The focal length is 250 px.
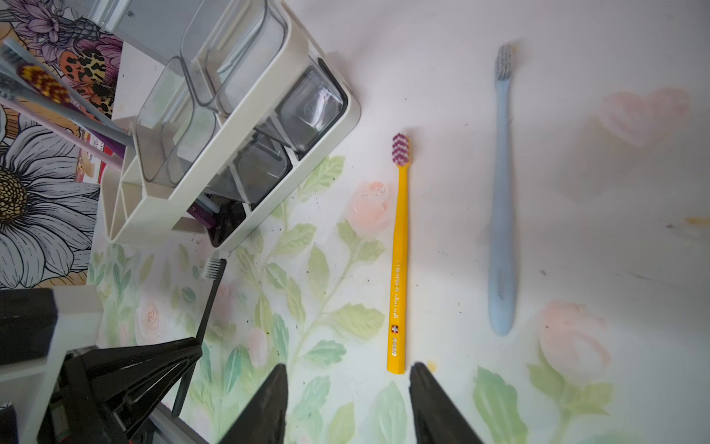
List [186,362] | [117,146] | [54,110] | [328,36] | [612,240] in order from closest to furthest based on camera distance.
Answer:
[612,240] → [54,110] → [117,146] → [186,362] → [328,36]

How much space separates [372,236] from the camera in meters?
0.22

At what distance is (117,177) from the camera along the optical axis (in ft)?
0.80

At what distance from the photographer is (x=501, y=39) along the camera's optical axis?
0.19 metres

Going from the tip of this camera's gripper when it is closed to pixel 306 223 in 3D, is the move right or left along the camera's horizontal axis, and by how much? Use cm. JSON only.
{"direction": "left", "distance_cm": 4.5}

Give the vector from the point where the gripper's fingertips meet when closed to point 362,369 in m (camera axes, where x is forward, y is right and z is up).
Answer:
(0.121, 0.011, -0.061)

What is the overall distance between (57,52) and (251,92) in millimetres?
704

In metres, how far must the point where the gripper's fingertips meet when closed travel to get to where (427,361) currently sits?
0.12

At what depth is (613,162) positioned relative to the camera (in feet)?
0.49

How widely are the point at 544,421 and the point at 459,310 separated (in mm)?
76

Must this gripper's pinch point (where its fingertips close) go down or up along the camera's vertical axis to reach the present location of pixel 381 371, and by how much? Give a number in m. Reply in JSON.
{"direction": "down", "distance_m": 0.058}

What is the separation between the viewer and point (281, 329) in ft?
0.86

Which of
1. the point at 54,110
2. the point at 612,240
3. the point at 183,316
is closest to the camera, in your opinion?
the point at 612,240

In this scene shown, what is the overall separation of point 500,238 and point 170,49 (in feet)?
1.34

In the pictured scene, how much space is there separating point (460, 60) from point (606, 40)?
8.6 cm

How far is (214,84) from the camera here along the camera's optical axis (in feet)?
0.63

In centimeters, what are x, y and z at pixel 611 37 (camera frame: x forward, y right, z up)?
(15.7, 16.6, 11.4)

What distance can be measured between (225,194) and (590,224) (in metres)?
0.28

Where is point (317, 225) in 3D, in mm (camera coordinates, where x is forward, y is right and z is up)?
(253, -31, 6)

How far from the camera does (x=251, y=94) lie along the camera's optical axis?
0.543 ft

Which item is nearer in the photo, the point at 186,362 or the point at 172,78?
the point at 172,78

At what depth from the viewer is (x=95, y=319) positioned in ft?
0.52

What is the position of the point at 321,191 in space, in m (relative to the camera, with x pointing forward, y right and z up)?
(0.255, -0.027, 0.038)

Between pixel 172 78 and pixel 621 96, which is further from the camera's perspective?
pixel 172 78

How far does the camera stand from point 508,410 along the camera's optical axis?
16.5 cm

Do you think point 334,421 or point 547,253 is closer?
point 547,253

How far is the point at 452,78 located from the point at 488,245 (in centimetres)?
12.8
